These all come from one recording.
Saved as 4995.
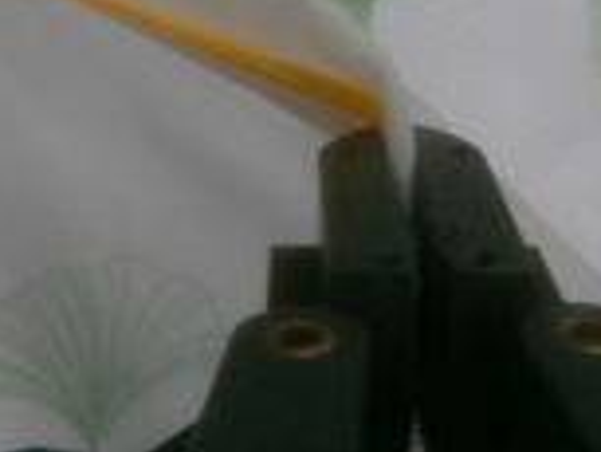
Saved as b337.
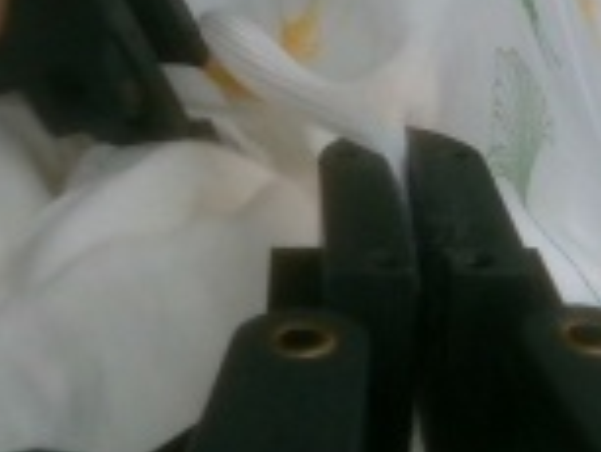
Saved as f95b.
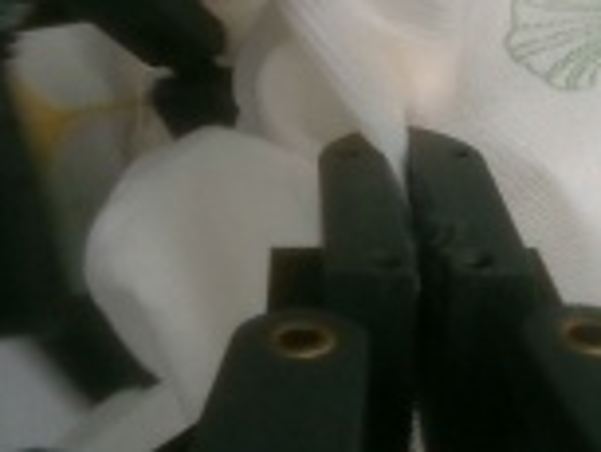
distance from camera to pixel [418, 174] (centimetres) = 10.4
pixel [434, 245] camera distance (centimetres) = 8.6
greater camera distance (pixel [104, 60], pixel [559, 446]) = pixel [104, 60]
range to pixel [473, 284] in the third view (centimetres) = 8.0
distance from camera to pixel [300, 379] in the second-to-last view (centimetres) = 6.7
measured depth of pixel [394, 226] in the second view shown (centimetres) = 8.9
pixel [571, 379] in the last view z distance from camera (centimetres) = 6.6
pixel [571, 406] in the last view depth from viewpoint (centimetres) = 6.3
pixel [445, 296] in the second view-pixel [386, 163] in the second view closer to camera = pixel [445, 296] in the second view
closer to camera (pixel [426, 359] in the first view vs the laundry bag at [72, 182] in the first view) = pixel [426, 359] in the first view
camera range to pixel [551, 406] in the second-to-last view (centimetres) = 6.5
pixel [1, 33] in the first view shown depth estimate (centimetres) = 17.9
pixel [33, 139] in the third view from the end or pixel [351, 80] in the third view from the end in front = pixel [351, 80] in the third view from the end
